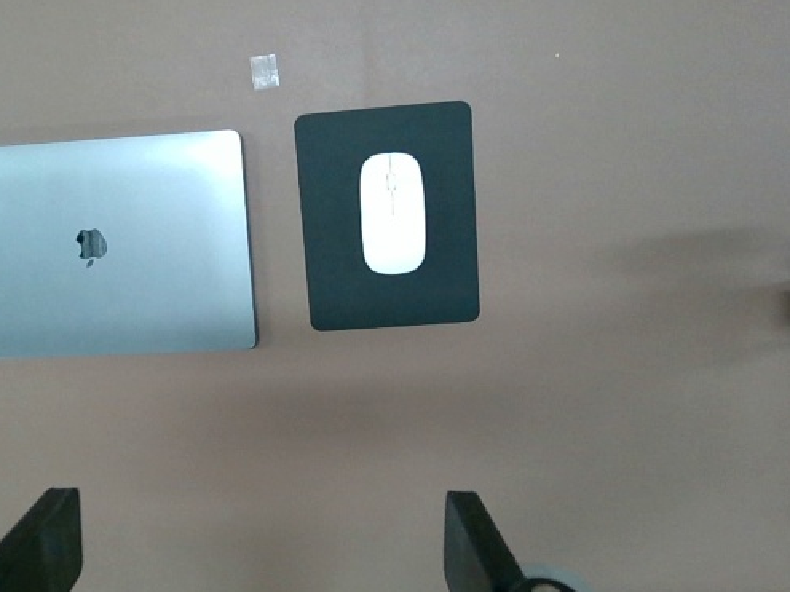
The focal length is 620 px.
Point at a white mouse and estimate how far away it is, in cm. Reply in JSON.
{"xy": [395, 211], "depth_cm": 58.2}
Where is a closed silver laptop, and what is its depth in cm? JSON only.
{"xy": [94, 243], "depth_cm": 60.0}
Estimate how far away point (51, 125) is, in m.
0.594
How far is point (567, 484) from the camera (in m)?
0.612
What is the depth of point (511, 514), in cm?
62.2
